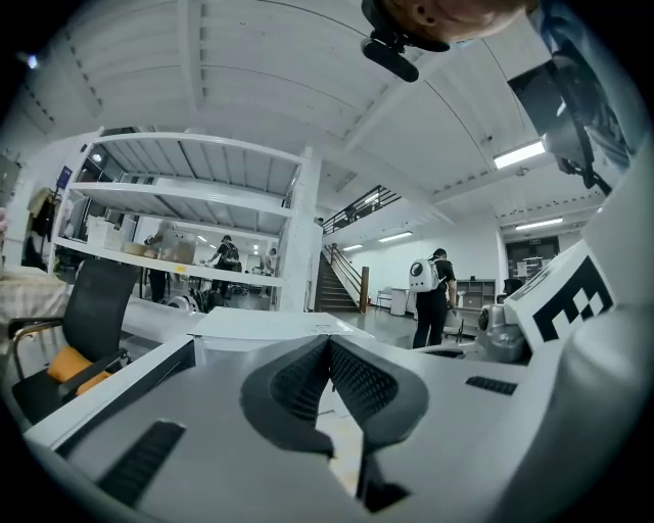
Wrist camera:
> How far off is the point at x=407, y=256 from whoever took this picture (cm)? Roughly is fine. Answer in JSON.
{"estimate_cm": 403}
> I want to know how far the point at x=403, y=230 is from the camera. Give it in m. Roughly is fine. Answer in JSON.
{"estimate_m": 4.10}
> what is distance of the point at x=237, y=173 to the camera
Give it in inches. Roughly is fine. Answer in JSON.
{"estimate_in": 43}
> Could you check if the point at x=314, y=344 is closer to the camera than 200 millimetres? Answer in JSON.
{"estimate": true}
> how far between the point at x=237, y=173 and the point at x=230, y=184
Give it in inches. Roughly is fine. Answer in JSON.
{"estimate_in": 9}
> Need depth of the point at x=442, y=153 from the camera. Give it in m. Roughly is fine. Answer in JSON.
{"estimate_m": 1.57}
